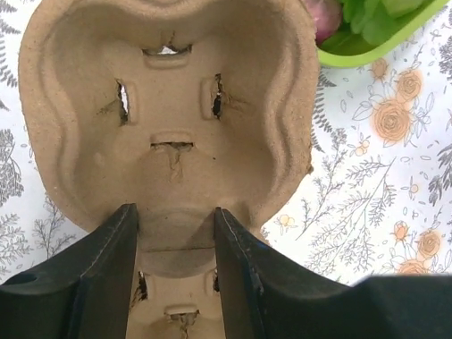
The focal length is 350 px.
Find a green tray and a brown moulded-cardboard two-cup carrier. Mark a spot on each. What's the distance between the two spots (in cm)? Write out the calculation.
Green tray: pixel (345, 50), depth ≈ 28.9 cm
Brown moulded-cardboard two-cup carrier: pixel (169, 71), depth ≈ 16.8 cm
Offset in the image plane ≈ 15.2 cm
Depth offset = 28.9 − 16.8 = 12.1 cm
Distance = √(offset in the image plane² + depth offset²) = √(15.2² + 12.1²) = 19.4 cm
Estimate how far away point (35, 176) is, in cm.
31.1
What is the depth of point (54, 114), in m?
0.129
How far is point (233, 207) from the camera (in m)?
0.152
